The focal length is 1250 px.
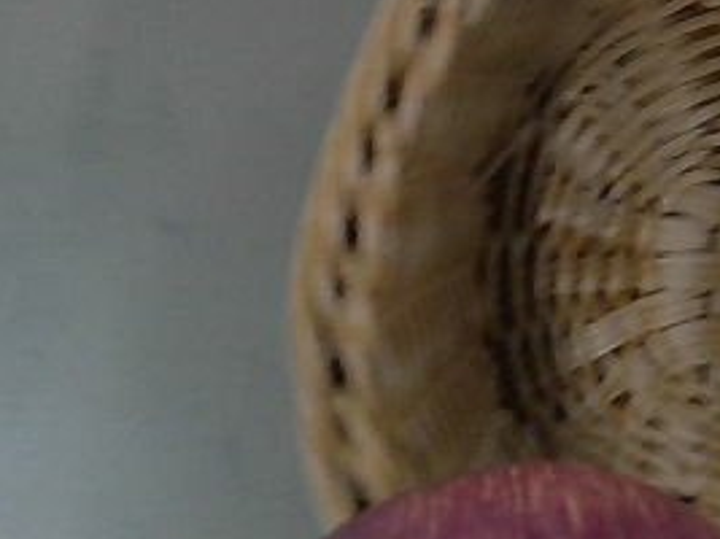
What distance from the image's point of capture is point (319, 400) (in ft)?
0.769

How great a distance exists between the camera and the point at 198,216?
304 millimetres

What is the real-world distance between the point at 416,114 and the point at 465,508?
90 millimetres

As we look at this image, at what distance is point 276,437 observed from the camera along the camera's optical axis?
1.013 feet

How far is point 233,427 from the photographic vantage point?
0.309 meters

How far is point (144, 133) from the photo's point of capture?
302mm

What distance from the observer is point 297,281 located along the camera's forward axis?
0.769 feet

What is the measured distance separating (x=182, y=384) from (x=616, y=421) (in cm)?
10.5

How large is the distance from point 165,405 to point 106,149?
64mm

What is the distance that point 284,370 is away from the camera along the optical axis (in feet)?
1.007

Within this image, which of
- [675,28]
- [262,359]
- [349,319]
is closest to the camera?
[349,319]

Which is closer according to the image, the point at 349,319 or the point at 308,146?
the point at 349,319

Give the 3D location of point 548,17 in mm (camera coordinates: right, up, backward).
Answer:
(40, 54, -266)

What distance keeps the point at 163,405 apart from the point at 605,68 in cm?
13.3

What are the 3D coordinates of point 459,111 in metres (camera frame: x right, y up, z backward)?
(0.020, 0.031, -0.247)

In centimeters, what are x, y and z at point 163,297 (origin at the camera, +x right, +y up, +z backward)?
(-4.7, -0.7, -30.6)

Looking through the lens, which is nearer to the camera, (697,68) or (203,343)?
(697,68)

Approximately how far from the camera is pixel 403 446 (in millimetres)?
242

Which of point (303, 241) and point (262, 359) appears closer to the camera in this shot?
point (303, 241)

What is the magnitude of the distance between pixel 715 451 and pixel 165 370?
0.436 ft

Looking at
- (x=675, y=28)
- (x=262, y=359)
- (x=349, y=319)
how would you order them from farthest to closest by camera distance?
(x=262, y=359), (x=675, y=28), (x=349, y=319)

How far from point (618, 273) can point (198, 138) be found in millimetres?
104

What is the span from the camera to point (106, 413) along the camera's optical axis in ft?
1.018
